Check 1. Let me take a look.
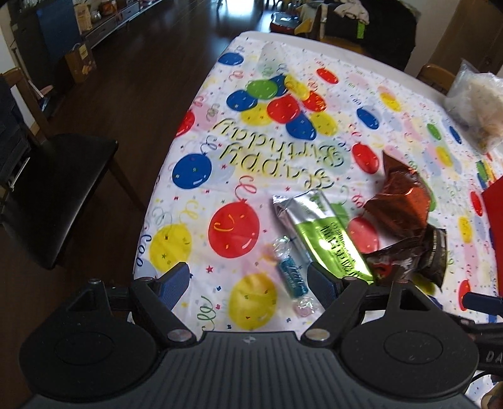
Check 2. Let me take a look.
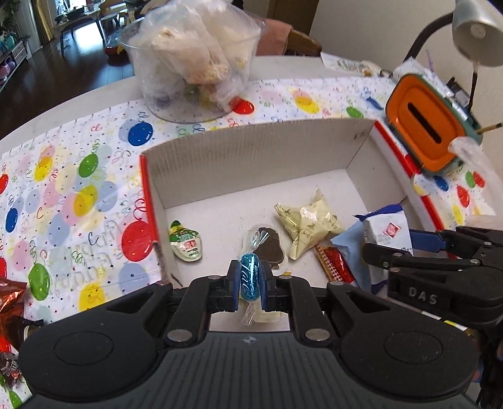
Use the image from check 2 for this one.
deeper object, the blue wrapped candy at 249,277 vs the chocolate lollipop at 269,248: the chocolate lollipop
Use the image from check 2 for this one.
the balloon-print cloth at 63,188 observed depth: 27.8 centimetres
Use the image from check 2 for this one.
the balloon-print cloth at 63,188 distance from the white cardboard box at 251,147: 29.2 centimetres
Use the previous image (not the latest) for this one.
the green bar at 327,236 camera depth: 19.3 centimetres
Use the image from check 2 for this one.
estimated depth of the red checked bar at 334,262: 24.4 centimetres
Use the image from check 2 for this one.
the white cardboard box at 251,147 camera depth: 24.2 centimetres
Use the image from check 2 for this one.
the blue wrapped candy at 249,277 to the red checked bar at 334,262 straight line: 14.2 centimetres
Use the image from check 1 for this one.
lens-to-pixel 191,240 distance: 20.0 centimetres
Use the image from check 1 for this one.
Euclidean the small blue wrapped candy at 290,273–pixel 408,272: 10.8 centimetres
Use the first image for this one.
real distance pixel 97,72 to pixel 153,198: 206.0 centimetres
